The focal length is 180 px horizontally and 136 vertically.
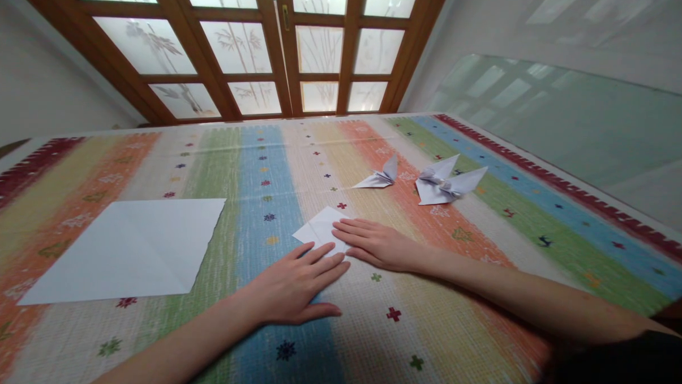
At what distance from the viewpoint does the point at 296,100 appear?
71.82 inches

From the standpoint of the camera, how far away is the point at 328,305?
0.722ft

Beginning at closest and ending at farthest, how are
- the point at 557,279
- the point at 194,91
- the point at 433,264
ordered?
the point at 433,264, the point at 557,279, the point at 194,91

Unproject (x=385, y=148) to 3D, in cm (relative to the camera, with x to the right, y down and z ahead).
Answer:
(13.5, -17.6, 55.6)

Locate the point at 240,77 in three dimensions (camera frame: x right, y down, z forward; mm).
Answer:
(-857, -1288, 1491)

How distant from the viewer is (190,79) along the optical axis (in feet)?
4.663

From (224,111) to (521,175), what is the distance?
225.3 cm

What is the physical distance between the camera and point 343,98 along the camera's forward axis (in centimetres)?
189.6

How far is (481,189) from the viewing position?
17.79 inches

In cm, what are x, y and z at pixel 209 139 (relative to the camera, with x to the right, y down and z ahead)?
(-39.5, -20.8, 51.0)

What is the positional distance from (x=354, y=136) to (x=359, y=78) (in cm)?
167.2

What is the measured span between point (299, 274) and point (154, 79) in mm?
2237

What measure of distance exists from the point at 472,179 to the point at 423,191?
0.096 metres

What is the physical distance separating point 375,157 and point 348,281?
15.87 inches

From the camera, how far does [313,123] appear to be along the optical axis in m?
0.641

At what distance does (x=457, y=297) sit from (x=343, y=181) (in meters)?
0.337

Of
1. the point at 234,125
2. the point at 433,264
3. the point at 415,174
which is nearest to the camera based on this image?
the point at 433,264

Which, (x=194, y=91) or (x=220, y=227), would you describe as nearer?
(x=220, y=227)

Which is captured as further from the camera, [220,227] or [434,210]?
[434,210]

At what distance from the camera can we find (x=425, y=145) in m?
0.590

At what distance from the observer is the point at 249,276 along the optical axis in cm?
25.2

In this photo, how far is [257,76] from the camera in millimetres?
1537

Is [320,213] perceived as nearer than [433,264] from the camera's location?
No
